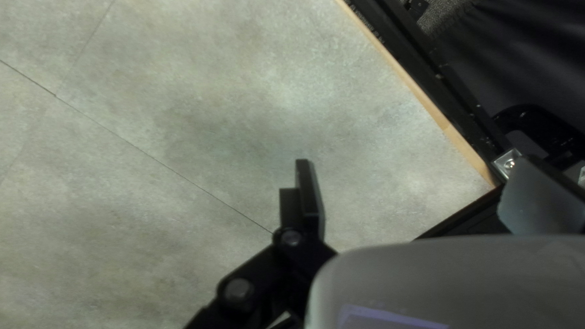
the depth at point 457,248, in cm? About 8.1 centimeters
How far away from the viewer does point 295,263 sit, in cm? About 9.7 centimeters
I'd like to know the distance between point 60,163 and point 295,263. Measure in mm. About 240 millimeters
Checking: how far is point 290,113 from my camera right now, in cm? About 24.2 centimeters
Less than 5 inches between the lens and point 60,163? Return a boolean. False
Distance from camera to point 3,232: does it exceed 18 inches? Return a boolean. False
